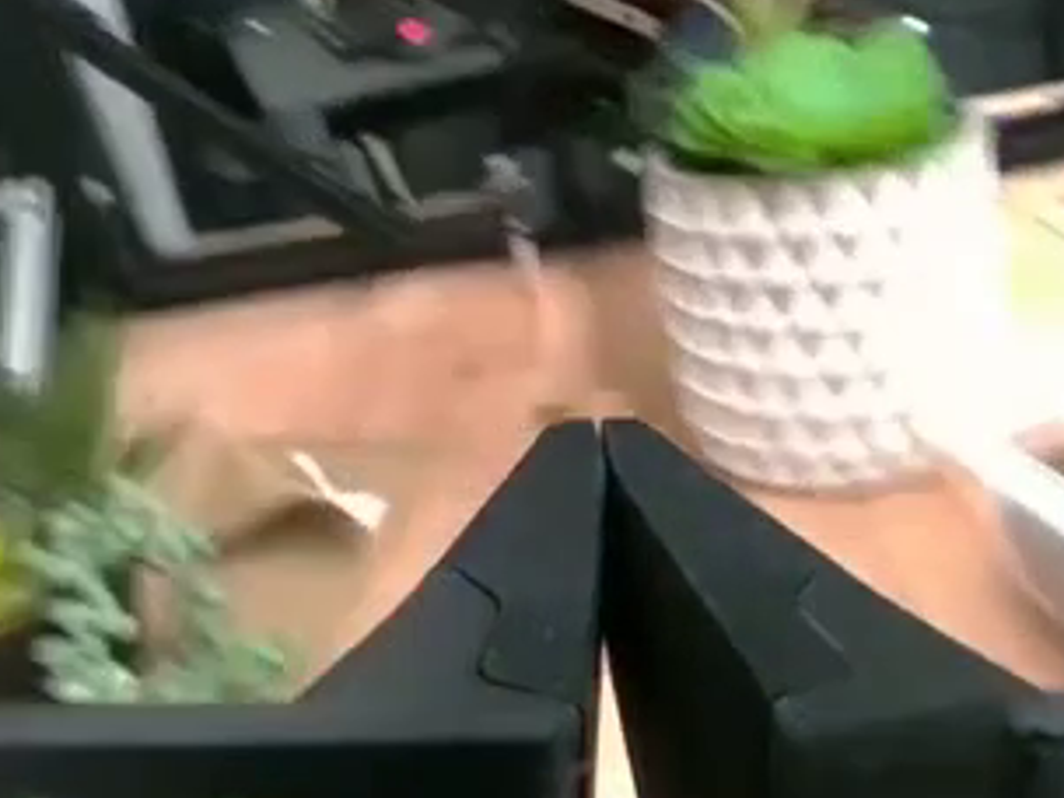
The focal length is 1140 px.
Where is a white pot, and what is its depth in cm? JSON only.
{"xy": [834, 274], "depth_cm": 39.9}
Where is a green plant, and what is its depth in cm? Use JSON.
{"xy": [824, 99], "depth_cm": 40.3}
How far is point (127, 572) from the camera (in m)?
0.37
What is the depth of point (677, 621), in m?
0.07
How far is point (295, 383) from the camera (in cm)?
62.9
